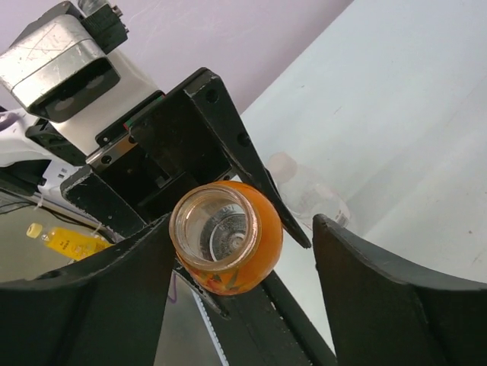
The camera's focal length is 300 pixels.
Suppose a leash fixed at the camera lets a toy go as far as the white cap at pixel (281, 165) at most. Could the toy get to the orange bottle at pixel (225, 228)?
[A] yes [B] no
A

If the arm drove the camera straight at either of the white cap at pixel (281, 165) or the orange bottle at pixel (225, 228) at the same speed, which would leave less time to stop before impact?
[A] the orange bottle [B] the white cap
A

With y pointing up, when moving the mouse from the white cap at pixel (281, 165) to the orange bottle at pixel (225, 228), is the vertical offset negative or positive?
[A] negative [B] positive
A

